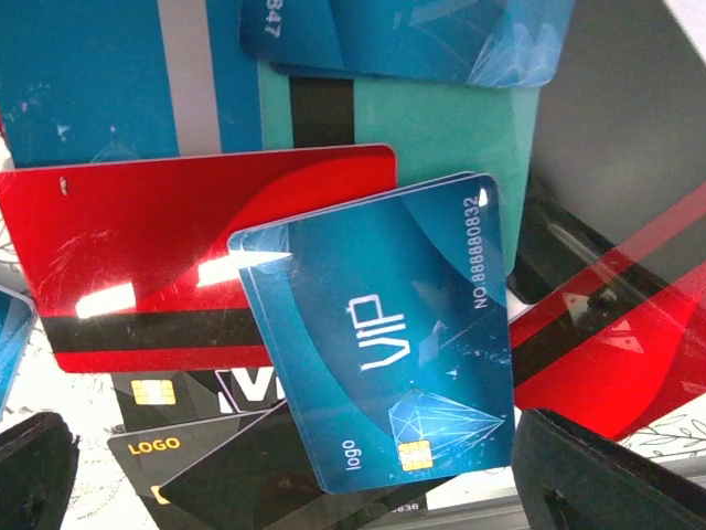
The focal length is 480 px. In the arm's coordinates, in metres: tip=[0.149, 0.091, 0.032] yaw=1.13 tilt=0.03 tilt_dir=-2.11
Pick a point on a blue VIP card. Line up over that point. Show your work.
Blue VIP card: pixel (483, 43)
Where the gripper would land: (301, 368)
Gap right in the image ≈ 0.034 m
Gap up in the image ≈ 0.070 m
Image right, in the arm's axes = (cos(yaw), sin(yaw)) = (cos(1.13), sin(1.13)) = (0.427, 0.904)
Image up, in the arm's axes = (-sin(yaw), cos(yaw)) = (-0.904, 0.427)
Move = gap right × image right + gap up × image up = 0.034 × (0.427, 0.904) + 0.070 × (-0.904, 0.427) = (-0.049, 0.061) m
Goal = tip + move = (0.149, 0.091) + (-0.049, 0.061) = (0.100, 0.152) m
Distance to move = √((-0.049)² + 0.061²) = 0.078 m
Lined up before the move (within 0.02 m)? 0.078 ≥ 0.02, so no
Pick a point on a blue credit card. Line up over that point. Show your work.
Blue credit card: pixel (373, 276)
Where the gripper would land: (301, 368)
Gap right in the image ≈ 0.016 m
Gap up in the image ≈ 0.024 m
Image right, in the arm's axes = (cos(yaw), sin(yaw)) = (cos(1.13), sin(1.13)) = (0.427, 0.904)
Image up, in the arm's axes = (-sin(yaw), cos(yaw)) = (-0.904, 0.427)
Move = gap right × image right + gap up × image up = 0.016 × (0.427, 0.904) + 0.024 × (-0.904, 0.427) = (-0.015, 0.025) m
Goal = tip + move = (0.149, 0.091) + (-0.015, 0.025) = (0.134, 0.116) m
Distance to move = √((-0.015)² + 0.025²) = 0.029 m
Lined up before the move (within 0.02 m)? 0.029 ≥ 0.02, so no
